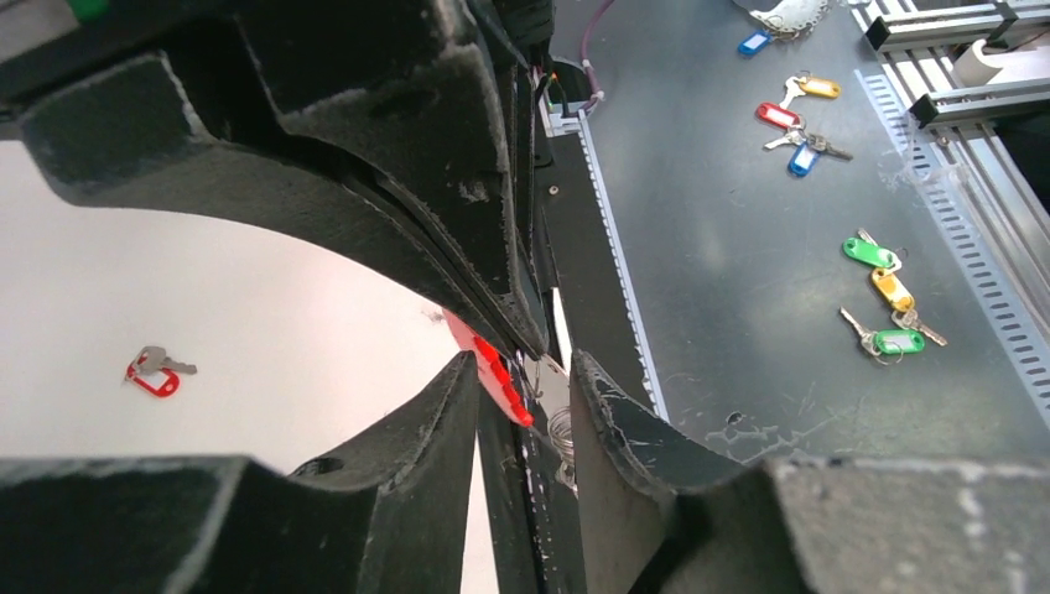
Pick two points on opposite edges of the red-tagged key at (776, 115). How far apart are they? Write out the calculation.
Physical span ~ 5.0 cm
Edge pixels: (758, 107), (799, 125)
Span in the image = sqrt((799 - 758)**2 + (125 - 107)**2) = 45 px
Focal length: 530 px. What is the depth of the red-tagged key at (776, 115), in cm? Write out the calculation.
Distance = focal length * physical span / span in the image = 530 * 5.0 / 45 = 58.9 cm
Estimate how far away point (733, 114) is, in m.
0.592
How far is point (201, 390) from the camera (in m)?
0.456
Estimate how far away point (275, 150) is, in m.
0.063
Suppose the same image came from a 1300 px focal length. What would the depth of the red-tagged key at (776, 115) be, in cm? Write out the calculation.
Distance = focal length * physical span / span in the image = 1300 * 5.0 / 45 = 144.4 cm
